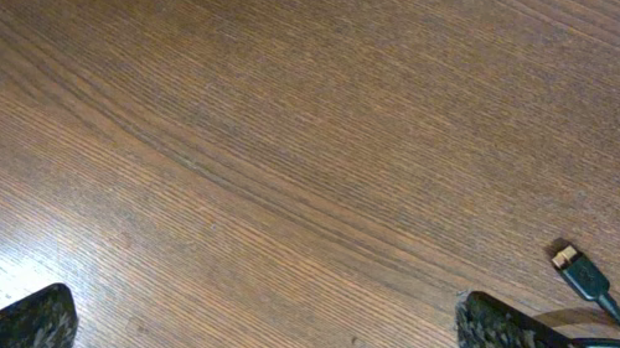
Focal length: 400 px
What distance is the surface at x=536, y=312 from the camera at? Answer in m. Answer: Along the camera's viewing axis, the surface at x=536, y=312 is 0.222 m out.
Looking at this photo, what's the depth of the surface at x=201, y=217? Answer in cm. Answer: Along the camera's viewing axis, the surface at x=201, y=217 is 23.3 cm out.
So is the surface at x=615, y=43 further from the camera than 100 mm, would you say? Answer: yes
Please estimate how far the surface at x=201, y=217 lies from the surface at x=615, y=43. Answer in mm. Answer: Going straight from the surface at x=201, y=217 to the surface at x=615, y=43 covers 248 mm.
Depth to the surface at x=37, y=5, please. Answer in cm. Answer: The camera sees the surface at x=37, y=5 at a depth of 24.6 cm.
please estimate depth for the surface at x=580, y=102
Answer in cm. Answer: The depth of the surface at x=580, y=102 is 22.8 cm.
